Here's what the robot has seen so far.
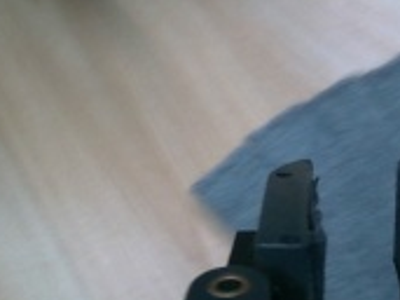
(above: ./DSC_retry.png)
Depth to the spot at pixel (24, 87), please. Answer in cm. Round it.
about 22 cm
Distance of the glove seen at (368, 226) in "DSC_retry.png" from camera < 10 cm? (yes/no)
no
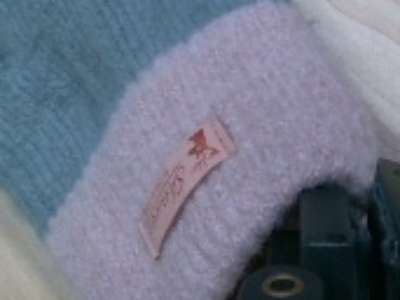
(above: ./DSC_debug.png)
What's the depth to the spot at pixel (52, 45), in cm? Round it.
about 16 cm
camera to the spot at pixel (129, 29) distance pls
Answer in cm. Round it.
about 15 cm
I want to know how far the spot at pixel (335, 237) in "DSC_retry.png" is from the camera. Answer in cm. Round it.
about 16 cm
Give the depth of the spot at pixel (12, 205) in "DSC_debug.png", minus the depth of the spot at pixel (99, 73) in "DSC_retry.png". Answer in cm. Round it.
-4 cm
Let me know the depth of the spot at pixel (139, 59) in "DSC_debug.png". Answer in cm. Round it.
about 15 cm
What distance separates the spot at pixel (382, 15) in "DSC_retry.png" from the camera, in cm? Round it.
about 19 cm
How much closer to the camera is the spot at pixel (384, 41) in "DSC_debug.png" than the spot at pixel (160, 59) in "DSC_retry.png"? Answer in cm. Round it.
4 cm
